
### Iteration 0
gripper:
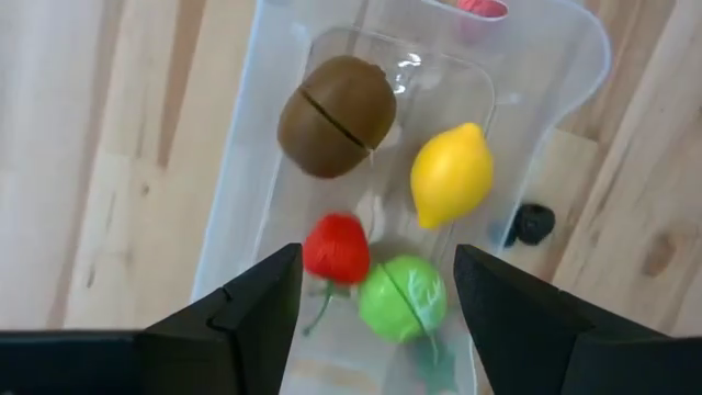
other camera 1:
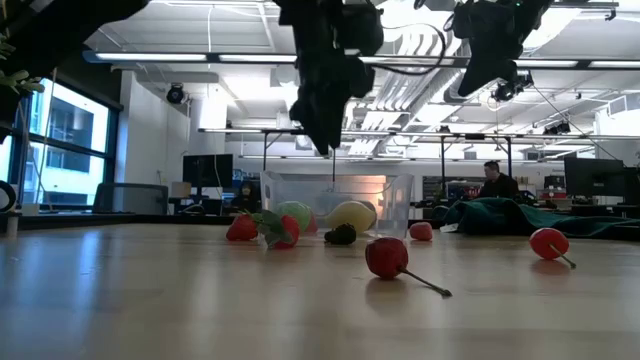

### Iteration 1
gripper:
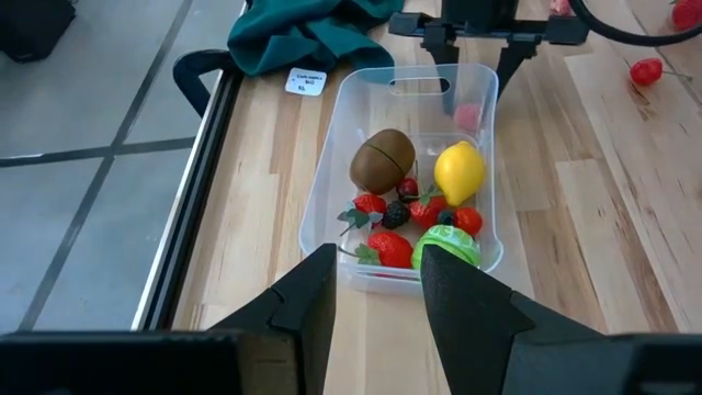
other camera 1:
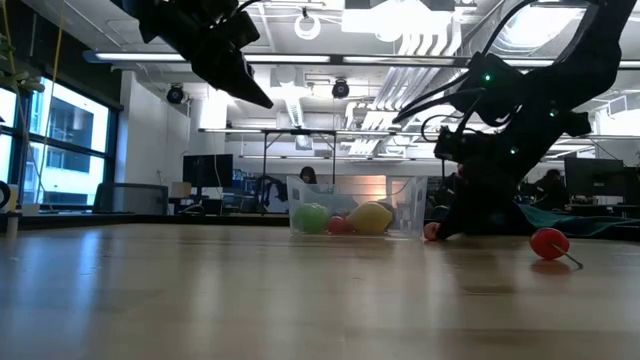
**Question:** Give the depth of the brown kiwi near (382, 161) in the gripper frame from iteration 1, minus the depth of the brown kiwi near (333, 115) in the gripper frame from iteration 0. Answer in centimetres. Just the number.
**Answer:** 14.8

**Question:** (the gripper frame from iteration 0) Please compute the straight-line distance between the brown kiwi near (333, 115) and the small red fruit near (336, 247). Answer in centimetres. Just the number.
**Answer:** 7.1


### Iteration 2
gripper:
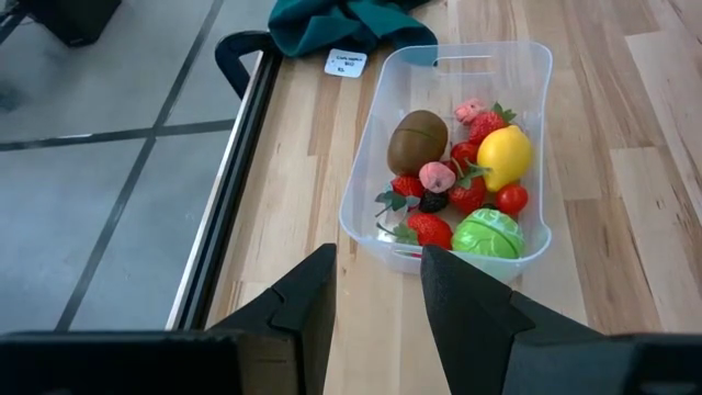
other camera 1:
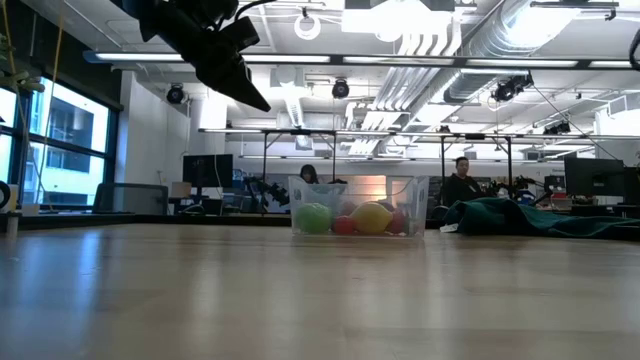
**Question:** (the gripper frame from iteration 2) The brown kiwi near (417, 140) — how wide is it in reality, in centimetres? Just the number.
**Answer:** 5.0

